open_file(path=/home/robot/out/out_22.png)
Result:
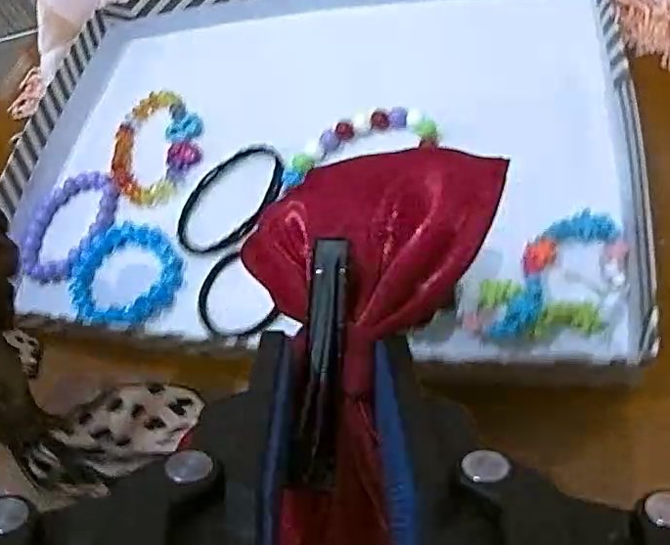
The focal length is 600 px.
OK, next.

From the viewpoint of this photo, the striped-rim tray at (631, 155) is 0.22 m away.
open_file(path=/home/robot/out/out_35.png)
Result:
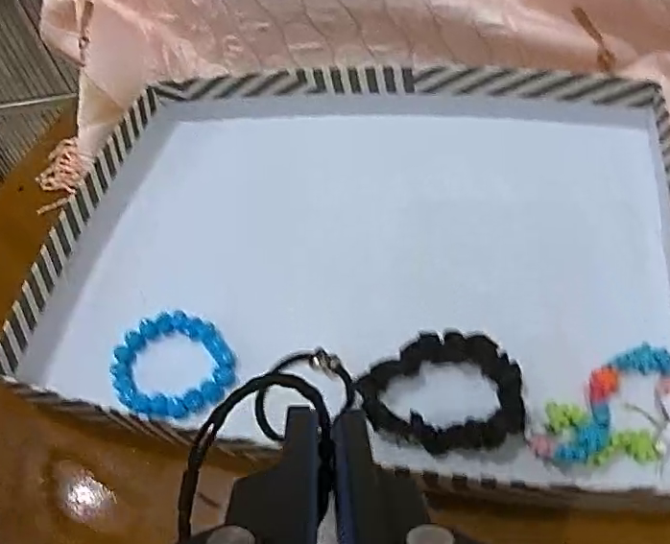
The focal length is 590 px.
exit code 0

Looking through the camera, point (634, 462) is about 0.21 m away.
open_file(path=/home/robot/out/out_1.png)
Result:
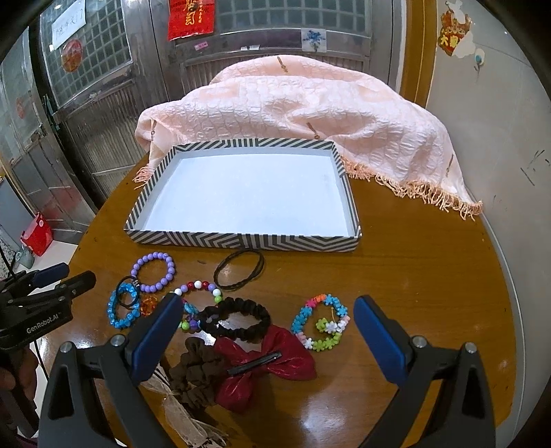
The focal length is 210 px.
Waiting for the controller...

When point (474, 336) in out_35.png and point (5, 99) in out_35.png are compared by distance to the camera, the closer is point (474, 336) in out_35.png.
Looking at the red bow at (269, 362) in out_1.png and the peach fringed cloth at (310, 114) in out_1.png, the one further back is the peach fringed cloth.
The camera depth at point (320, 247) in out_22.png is 0.13 m.
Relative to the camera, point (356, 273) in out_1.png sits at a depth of 0.25 m.
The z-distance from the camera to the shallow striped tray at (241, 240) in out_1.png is 0.26 m.
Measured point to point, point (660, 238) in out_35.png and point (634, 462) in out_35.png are 0.12 m apart.
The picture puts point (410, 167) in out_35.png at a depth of 0.33 m.
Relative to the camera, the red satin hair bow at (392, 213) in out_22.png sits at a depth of 0.13 m.
